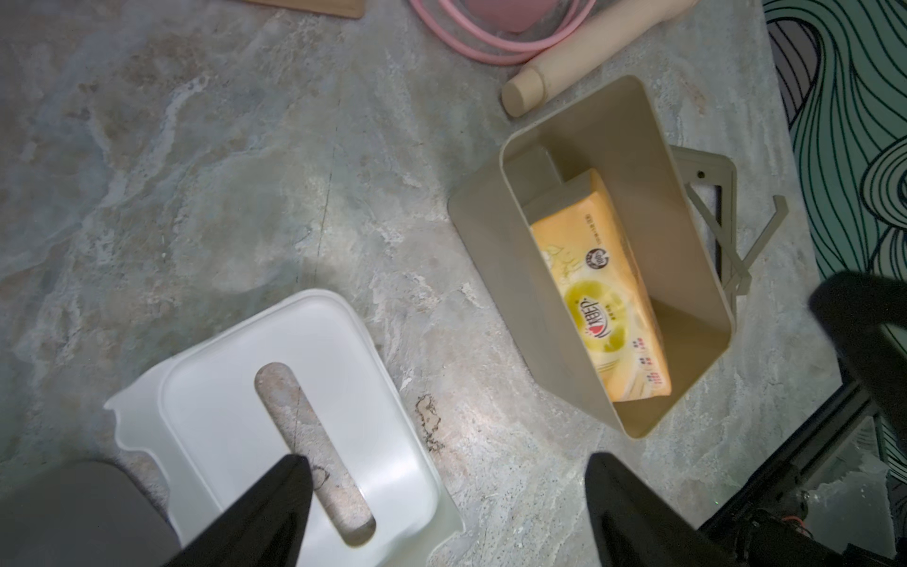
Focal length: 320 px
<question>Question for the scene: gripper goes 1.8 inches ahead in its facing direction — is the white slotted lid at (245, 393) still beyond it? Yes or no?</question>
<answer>Yes</answer>
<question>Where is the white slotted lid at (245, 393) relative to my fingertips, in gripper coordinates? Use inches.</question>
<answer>Left by 5.0 inches, down by 2.2 inches, forward by 3.5 inches</answer>
